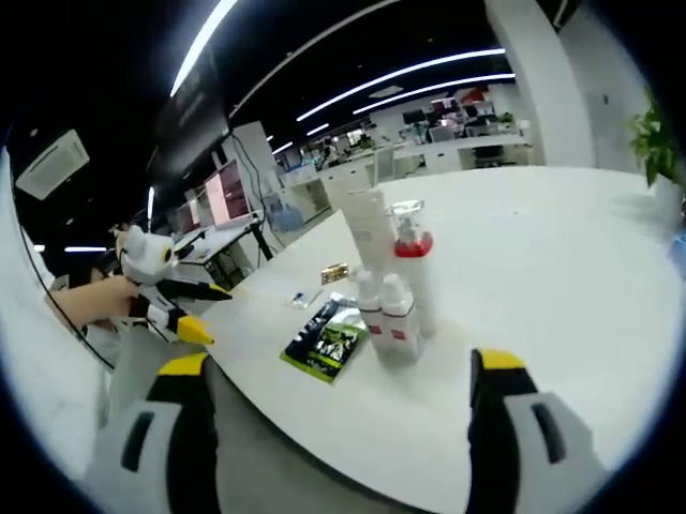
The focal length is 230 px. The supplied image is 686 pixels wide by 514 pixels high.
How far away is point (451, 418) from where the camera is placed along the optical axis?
154 millimetres

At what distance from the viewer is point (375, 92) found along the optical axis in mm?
4323

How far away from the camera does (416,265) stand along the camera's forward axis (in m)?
0.220

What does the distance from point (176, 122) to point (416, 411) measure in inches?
42.30

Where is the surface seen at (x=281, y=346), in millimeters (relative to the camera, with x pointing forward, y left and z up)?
(341, 98, -151)

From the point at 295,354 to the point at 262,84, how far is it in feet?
12.540

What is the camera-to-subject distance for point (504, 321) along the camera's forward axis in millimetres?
222

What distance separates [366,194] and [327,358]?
0.713 ft

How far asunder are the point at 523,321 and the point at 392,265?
19.2 cm

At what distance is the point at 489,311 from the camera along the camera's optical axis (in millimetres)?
248

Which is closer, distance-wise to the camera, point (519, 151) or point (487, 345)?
point (487, 345)

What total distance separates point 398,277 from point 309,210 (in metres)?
3.894

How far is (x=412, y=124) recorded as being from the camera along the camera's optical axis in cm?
424.0

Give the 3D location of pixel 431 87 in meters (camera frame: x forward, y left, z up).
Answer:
(3.963, -2.184, 4.066)

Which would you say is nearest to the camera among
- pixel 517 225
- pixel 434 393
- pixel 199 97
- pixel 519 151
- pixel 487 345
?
pixel 434 393

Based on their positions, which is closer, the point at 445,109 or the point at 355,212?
the point at 355,212

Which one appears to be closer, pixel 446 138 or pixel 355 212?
pixel 355 212

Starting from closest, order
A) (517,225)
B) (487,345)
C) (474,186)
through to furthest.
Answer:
(487,345) → (517,225) → (474,186)

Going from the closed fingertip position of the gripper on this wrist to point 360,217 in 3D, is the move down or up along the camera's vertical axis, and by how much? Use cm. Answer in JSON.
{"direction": "up", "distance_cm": 9.7}

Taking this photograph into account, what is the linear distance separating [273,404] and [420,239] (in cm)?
27.2

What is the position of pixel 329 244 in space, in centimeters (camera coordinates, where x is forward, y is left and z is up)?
(66.6, 3.3, 3.2)

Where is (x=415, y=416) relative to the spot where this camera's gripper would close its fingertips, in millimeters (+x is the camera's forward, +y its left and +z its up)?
(46, -63, -106)

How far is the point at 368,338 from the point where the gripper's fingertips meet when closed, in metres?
0.182

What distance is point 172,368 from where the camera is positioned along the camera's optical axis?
0.233 feet

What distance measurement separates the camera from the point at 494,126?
2.390 m

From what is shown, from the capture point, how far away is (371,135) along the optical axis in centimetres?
491.3

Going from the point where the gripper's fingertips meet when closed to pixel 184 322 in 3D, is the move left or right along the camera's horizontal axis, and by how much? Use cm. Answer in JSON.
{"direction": "left", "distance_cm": 19.8}
